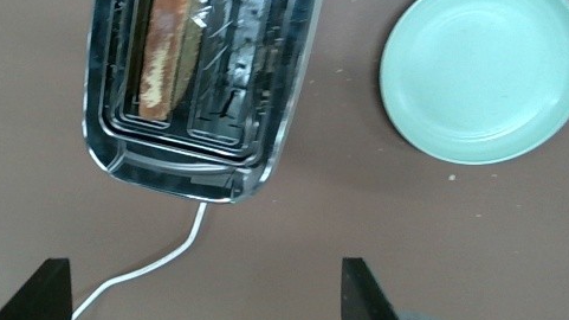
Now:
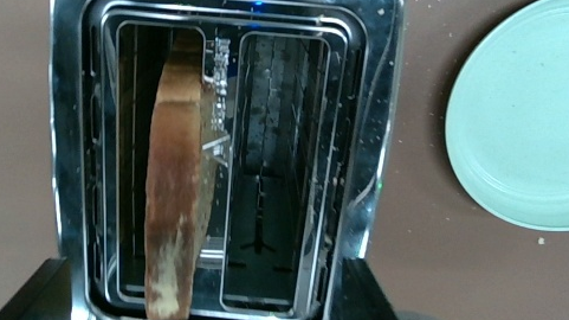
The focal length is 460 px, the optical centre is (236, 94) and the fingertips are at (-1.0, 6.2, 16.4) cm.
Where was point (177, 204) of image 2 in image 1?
[169, 24]
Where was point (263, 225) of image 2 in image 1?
[229, 106]
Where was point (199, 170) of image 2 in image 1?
[185, 9]
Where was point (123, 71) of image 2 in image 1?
out of view
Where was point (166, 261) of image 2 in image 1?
[157, 60]
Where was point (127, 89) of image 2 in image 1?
out of view
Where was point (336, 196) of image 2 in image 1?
[272, 61]
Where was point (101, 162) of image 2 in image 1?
[123, 19]
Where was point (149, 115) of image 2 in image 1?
out of view
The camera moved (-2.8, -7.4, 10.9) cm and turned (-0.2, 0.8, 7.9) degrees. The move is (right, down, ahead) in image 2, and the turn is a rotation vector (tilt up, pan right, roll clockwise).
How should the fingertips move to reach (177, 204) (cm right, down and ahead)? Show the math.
Match in image 1: (169, 24)
Lens distortion: small
With the camera's turn undone = (169, 24) rotated by (0.2, -0.8, -7.9) degrees = (153, 33)
Shift in y = 33 - 204 = -171 px
Pixels from centre = 33 - 94 = -61 px
Depth = (focal length × move down - pixels from centre × move ahead) / shift = (460 × (-7.4) - (-61) × 10.9) / (-171) = (-3404 - (-664.9)) / (-171) = -2739.1 / (-171) = 16.0 cm
Right of the camera = (x - centre x) × depth / focal length = (177 - 236) × 16.0 / 460 = -2.1 cm
Down from the camera = (y - centre y) × depth / focal length = (204 - 94) × 16.0 / 460 = 3.8 cm
Offset = (right, down, depth) - fingertips = (-2.1, 3.8, 16.0) - (-1.0, 6.2, 16.4) = (-1.1, -2.4, -0.4) cm
If I closed now, would that point be between the fingertips? no
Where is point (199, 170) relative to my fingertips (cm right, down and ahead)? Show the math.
Match in image 1: (185, 9)
Lens distortion: small
With the camera's turn undone = (185, 9) rotated by (0.2, -0.8, -7.9) degrees = (167, 15)
Shift in y = 15 - 170 = -155 px
Pixels from centre = 15 - 94 = -79 px
Depth = (focal length × move down - pixels from centre × move ahead) / shift = (460 × (-7.4) - (-79) × 10.9) / (-155) = (-3404 - (-861.1)) / (-155) = -2542.9 / (-155) = 16.4 cm
Right of the camera = (x - centre x) × depth / focal length = (199 - 236) × 16.4 / 460 = -1.3 cm
Down from the camera = (y - centre y) × depth / focal length = (170 - 94) × 16.4 / 460 = 2.7 cm
Offset = (right, down, depth) - fingertips = (-1.3, 2.7, 16.4) - (-1.0, 6.2, 16.4) = (-0.3, -3.5, 0.0) cm
If I closed now, would that point be between the fingertips? no
